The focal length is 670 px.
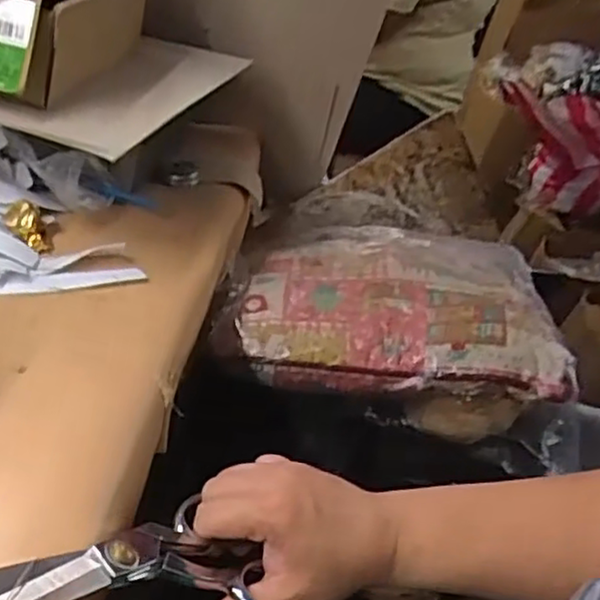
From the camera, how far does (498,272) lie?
28.50 inches

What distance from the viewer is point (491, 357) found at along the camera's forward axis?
22.77 inches

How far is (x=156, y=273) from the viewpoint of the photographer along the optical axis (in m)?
0.536

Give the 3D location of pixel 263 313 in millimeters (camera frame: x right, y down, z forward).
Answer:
(-35, 15, 603)

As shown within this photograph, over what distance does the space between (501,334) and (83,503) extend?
371 millimetres

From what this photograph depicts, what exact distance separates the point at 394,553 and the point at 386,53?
4.584ft

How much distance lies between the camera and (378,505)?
0.367m

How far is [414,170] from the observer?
91.8 centimetres

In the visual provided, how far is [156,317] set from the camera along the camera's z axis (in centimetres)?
49.1

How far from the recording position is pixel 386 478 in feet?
2.156

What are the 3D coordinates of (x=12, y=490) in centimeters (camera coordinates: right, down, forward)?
(-15.5, 10.3, 33.2)

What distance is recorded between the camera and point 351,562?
0.336 metres

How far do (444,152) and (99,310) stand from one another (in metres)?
0.556

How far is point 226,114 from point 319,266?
25.4 centimetres

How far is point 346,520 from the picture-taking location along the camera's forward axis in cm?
34.6

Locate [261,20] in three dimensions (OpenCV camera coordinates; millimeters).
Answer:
(-49, -267, 735)
